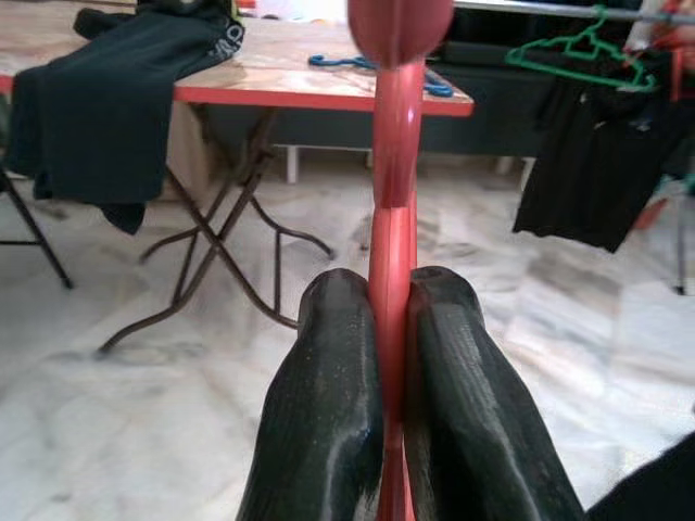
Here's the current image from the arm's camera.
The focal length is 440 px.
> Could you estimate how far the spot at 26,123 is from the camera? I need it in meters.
The depth is 0.503 meters.
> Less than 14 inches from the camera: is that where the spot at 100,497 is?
No.
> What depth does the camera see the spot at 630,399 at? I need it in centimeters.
Roughly 109.2 centimeters from the viewpoint.
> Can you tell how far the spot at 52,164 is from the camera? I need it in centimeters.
50.2 centimeters from the camera.
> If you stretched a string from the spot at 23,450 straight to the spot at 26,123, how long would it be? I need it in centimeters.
I'd say 66.9 centimeters.
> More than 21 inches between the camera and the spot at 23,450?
Yes.
